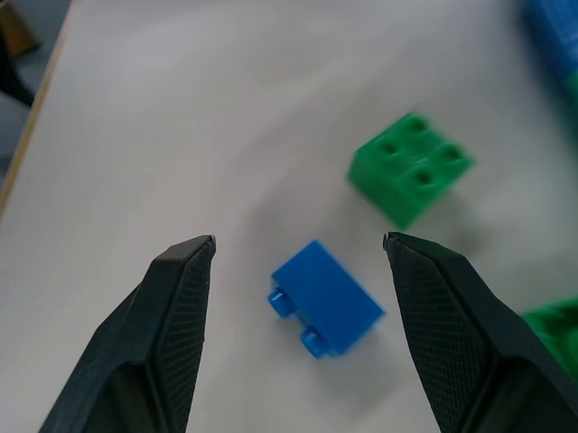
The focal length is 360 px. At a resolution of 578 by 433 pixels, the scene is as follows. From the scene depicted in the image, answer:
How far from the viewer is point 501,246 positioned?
0.130 meters

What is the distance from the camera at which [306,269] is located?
10.4cm

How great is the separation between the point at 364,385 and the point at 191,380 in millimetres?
55

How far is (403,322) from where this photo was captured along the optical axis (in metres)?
0.104

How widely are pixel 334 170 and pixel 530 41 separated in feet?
0.410

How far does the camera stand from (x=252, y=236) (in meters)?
0.132

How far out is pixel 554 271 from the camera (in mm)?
124

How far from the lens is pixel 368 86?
0.554 feet

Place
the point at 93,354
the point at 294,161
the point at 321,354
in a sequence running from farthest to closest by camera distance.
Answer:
the point at 294,161
the point at 321,354
the point at 93,354

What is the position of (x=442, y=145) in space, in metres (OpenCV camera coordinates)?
(0.056, -0.025, 0.125)

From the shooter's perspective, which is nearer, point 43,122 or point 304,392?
point 304,392

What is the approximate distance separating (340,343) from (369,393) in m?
0.026

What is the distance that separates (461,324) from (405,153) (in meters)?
0.075

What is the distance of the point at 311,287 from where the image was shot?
101 mm

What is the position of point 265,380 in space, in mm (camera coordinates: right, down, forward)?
(-5, 49, 105)

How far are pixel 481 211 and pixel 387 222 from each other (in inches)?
1.44

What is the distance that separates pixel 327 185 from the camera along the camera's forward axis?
146 millimetres

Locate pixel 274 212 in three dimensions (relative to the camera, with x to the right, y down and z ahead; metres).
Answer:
(-0.004, -0.001, 0.139)

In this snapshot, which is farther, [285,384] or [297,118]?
[297,118]

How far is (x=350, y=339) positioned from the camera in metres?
0.093

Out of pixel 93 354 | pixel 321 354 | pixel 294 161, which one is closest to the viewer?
pixel 93 354

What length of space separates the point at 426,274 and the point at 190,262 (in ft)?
0.174

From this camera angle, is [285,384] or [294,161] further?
[294,161]
